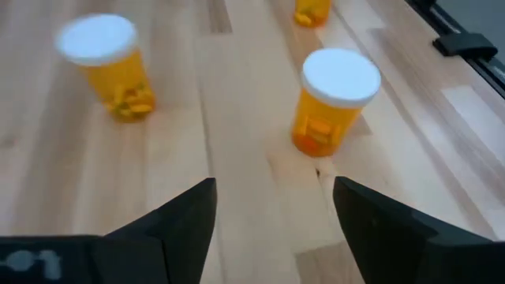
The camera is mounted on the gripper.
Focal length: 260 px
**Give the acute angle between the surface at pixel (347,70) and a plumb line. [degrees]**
89 deg

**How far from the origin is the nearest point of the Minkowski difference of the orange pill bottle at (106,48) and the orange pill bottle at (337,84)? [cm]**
10.6 centimeters

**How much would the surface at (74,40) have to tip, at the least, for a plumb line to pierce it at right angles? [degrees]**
3 deg

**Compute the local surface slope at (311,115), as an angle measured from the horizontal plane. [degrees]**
85 deg

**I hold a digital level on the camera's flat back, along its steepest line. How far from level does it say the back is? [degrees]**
33 deg

